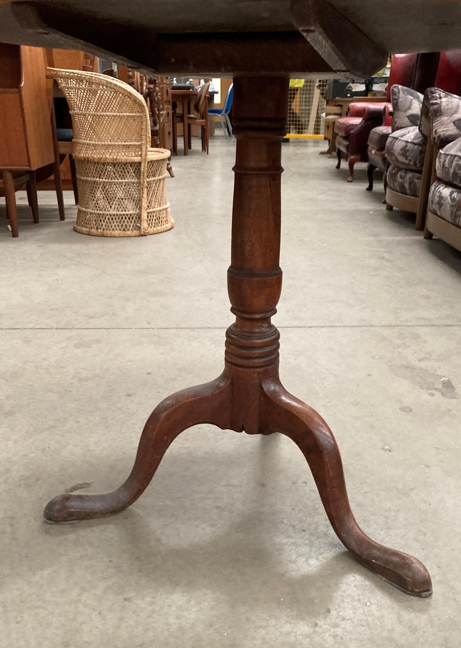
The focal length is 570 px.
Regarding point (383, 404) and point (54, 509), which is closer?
point (54, 509)

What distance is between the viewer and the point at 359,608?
30.9 inches

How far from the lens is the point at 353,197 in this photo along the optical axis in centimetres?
399

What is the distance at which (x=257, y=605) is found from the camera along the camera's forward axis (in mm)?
783

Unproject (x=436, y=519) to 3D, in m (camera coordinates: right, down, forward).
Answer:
(0.34, 0.33, 0.95)

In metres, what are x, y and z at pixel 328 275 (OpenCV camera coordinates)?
(0.39, -0.19, 2.27)

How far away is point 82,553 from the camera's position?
34.3 inches

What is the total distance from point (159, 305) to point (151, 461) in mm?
1032

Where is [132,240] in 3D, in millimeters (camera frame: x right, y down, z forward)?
(-464, -396, 2711)

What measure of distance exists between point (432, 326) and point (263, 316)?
1.03 m

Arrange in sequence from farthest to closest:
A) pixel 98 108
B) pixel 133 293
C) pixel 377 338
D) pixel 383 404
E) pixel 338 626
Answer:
1. pixel 98 108
2. pixel 133 293
3. pixel 377 338
4. pixel 383 404
5. pixel 338 626

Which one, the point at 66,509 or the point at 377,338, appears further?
the point at 377,338

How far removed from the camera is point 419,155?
2896 millimetres

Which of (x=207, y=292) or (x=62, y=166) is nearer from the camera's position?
(x=207, y=292)

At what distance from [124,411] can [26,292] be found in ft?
3.04

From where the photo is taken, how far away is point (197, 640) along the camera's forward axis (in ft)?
2.39

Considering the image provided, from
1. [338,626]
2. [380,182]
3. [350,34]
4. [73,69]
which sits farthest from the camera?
[380,182]

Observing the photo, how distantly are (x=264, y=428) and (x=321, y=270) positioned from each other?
1494 millimetres

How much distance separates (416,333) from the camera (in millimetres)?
1707

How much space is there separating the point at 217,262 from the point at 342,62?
72.0 inches

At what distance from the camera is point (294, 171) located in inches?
204

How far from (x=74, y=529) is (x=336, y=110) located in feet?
20.4

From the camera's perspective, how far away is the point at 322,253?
2596 millimetres
